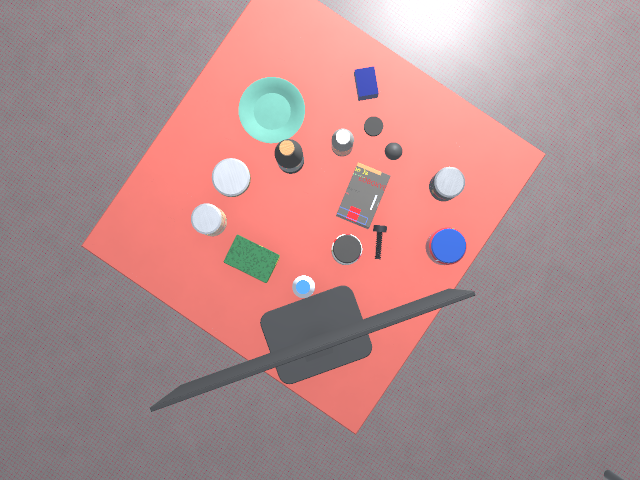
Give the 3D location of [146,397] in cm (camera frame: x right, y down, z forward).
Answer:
(-52.6, 47.7, 307.3)

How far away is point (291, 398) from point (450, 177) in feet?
3.797

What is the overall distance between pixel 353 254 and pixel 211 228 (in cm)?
30.8

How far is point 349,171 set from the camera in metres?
2.282

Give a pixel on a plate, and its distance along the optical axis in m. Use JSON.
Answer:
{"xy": [271, 110], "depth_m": 2.284}

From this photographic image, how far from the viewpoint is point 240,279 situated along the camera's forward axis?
7.464 ft

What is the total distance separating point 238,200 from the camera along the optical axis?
7.485 feet

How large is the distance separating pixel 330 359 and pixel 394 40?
123.8cm

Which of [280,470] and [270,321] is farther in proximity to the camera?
[280,470]

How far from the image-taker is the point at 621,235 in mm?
3079

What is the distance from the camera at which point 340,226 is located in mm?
2278

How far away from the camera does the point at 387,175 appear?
7.264 ft

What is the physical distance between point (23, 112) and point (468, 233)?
1541mm

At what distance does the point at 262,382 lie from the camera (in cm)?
307.2

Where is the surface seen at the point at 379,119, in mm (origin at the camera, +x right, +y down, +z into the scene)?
(133, -270, 2268)

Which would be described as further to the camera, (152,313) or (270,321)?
(152,313)

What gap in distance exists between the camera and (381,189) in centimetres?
221.3
